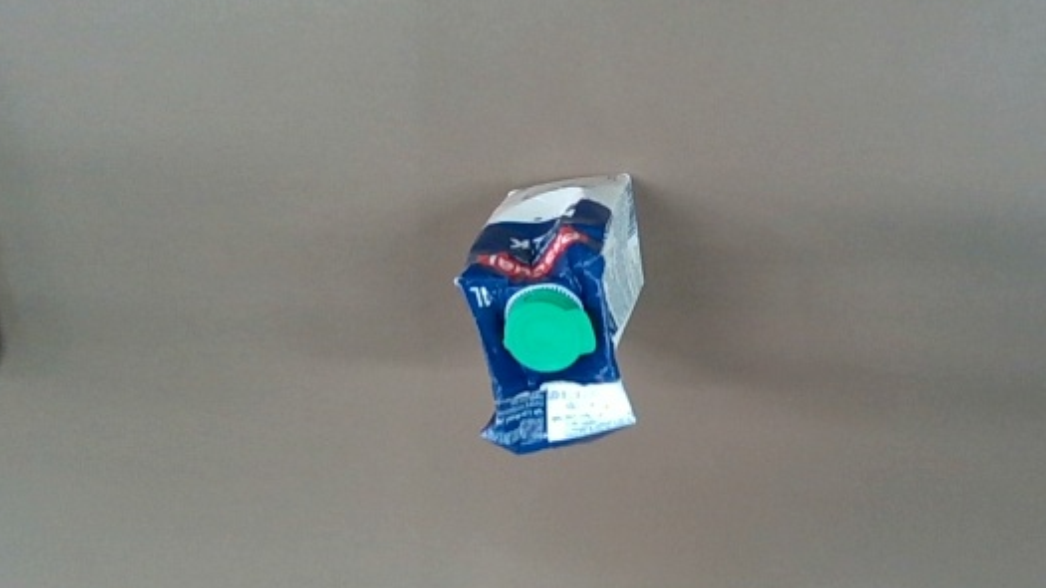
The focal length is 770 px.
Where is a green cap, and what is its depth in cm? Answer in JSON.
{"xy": [548, 331], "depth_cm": 29.1}
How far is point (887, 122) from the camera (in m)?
0.438
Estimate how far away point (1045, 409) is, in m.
0.501
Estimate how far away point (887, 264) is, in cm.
47.0
